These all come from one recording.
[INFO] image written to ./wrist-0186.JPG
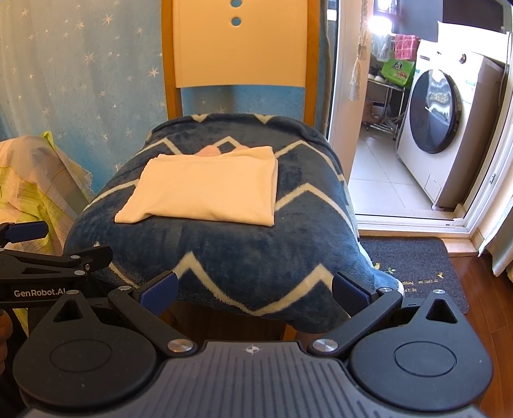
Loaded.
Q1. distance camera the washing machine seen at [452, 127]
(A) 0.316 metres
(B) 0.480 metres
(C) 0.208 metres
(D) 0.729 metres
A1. (D) 0.729 metres

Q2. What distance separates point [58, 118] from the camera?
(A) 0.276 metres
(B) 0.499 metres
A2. (B) 0.499 metres

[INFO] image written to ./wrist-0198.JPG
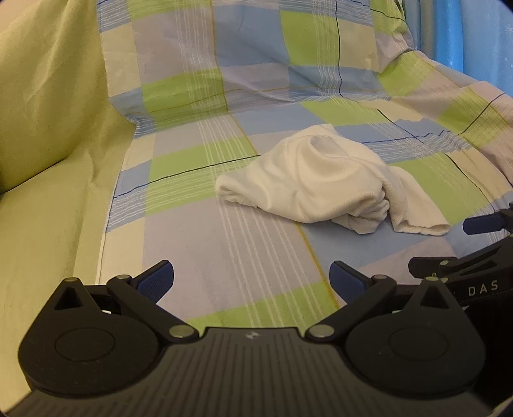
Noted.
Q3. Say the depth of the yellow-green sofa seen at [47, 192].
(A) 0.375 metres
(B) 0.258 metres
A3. (A) 0.375 metres

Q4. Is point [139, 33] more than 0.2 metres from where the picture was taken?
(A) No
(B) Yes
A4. (B) Yes

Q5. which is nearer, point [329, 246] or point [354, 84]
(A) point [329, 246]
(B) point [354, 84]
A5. (A) point [329, 246]

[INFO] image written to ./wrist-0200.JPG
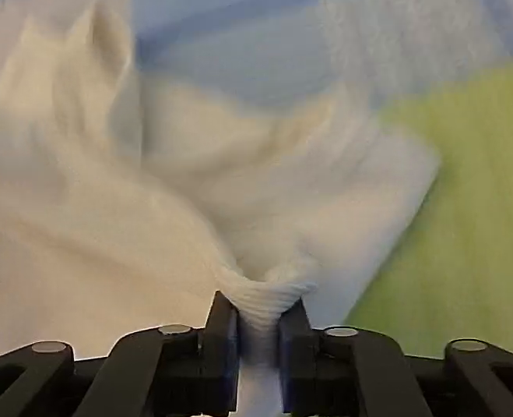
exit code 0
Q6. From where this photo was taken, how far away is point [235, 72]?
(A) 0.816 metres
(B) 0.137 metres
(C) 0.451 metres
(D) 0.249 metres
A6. (D) 0.249 metres

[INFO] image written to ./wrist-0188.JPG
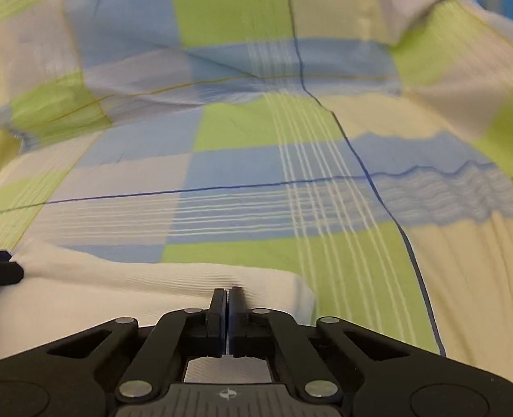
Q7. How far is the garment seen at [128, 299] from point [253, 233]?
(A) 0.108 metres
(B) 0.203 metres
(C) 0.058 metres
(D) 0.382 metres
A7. (A) 0.108 metres

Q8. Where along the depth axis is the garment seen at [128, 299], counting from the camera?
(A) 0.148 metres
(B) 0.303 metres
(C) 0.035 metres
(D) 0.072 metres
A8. (A) 0.148 metres

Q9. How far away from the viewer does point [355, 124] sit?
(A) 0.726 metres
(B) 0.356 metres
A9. (B) 0.356 metres

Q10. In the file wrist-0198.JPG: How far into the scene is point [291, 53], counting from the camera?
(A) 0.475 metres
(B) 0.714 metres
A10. (A) 0.475 metres

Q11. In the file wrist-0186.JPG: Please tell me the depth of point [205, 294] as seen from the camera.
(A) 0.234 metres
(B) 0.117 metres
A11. (A) 0.234 metres

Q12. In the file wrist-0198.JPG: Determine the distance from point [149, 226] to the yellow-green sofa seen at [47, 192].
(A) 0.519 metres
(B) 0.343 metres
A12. (B) 0.343 metres

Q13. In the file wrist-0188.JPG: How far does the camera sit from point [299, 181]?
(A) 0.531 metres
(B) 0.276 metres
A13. (B) 0.276 metres

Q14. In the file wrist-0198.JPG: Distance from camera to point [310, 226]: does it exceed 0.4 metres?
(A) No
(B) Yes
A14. (A) No

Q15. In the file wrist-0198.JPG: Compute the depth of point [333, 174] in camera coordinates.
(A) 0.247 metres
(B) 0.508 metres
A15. (A) 0.247 metres

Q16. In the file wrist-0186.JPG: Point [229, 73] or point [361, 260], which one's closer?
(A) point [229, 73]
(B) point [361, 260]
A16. (B) point [361, 260]

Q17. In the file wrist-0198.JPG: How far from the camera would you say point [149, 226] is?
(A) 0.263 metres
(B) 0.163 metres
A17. (A) 0.263 metres

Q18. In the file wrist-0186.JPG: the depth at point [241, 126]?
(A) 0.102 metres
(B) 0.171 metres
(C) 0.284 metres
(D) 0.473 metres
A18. (D) 0.473 metres

